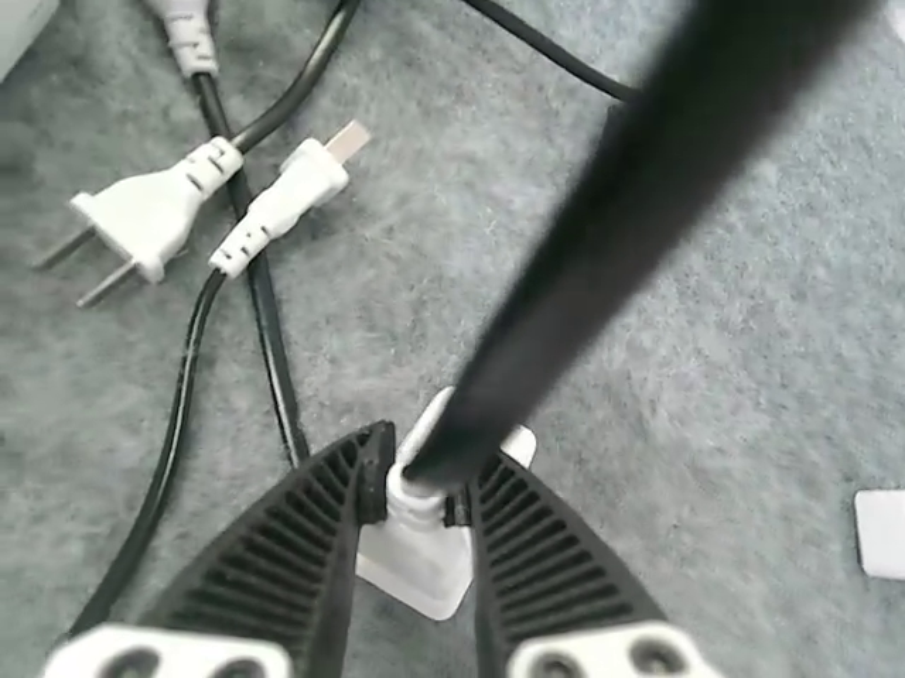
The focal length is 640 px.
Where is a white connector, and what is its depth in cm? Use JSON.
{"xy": [313, 177], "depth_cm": 15.6}
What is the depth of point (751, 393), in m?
0.22
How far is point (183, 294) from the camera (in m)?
0.15
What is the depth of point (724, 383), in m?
0.22
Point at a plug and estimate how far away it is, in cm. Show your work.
Pixel: (143, 215)
Edges: (126, 179), (163, 269)
Size in pixels = √((163 − 126)² + (269 − 179)²) = 97 px
Actual size ≈ 2.1 cm
Depth = focal length × actual size / size in pixels = 640 × 2.1 / 97 = 13.9 cm
